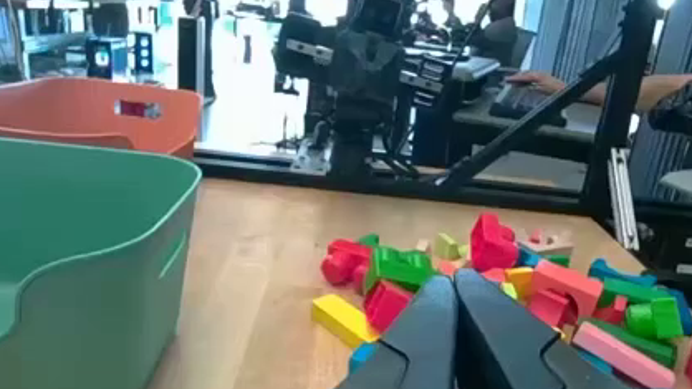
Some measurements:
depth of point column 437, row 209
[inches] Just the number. 28.2
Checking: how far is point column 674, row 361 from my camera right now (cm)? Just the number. 40.3
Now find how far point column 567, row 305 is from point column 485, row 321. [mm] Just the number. 414
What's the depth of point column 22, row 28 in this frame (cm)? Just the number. 361.2
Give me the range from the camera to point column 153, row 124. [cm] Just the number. 69.3
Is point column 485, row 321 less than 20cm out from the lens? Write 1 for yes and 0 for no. 1
